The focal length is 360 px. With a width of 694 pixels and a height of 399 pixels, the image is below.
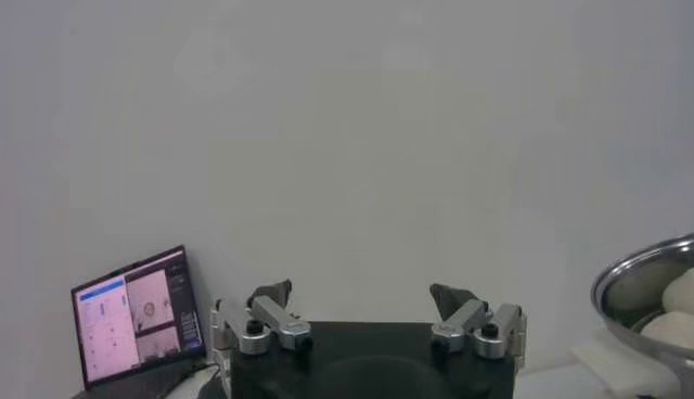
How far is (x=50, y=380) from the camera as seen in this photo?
0.931 metres

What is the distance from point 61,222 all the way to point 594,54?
1.221m

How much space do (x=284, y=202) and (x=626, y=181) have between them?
611 millimetres

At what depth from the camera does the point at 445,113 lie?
2.127ft

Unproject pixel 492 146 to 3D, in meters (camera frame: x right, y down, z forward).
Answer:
(0.255, -0.096, 0.630)

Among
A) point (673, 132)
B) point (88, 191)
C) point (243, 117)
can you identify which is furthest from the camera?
point (88, 191)

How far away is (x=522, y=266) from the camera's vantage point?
0.632 metres

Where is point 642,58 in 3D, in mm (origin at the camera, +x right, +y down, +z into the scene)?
(458, -223, 551)

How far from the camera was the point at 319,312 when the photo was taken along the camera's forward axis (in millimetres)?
737

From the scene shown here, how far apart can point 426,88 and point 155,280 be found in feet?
2.346

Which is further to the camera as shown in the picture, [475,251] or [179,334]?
[179,334]

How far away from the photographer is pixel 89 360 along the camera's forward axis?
0.847 metres

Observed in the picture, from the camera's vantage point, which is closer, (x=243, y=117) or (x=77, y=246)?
(x=243, y=117)

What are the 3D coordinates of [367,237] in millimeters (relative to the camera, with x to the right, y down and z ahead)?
(36, 72, 703)

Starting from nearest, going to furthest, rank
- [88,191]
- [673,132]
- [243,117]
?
1. [673,132]
2. [243,117]
3. [88,191]

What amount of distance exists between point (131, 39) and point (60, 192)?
0.431 m

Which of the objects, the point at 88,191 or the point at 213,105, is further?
the point at 88,191

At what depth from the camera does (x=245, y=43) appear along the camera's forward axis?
0.743 metres

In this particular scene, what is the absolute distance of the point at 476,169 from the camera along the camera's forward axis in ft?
2.099

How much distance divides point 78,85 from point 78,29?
128mm

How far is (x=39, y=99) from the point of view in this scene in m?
0.890

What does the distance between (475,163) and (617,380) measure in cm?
40.8

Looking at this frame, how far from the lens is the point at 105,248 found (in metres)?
0.874
